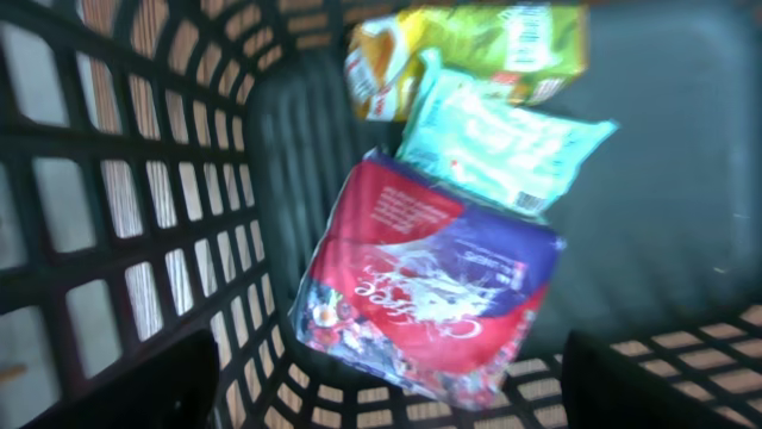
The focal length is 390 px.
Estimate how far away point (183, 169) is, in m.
0.169
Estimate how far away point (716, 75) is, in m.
0.278
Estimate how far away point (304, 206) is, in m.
0.269
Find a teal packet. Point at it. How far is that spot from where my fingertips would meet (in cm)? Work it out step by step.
Where the fingertips would meet: at (378, 352), depth ≈ 9.5 cm
Teal packet: at (498, 149), depth ≈ 24.1 cm
Forward = object depth - fingertip depth = 24.1 - 9.5 = 14.6 cm
Right of the fingertips ≈ 7.3 cm
Down from the fingertips ≈ -7.5 cm
Total distance = sqrt(forward^2 + right^2 + down^2) = sqrt(14.6^2 + 7.3^2 + (-7.5)^2) = 18.0 cm
